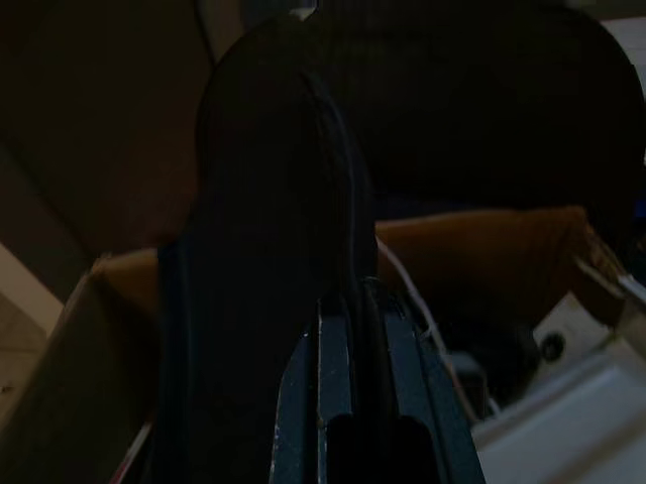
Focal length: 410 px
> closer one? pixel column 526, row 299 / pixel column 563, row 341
pixel column 563, row 341
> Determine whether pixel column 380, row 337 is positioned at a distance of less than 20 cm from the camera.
yes
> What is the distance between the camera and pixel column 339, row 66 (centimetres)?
approx. 34.8 cm
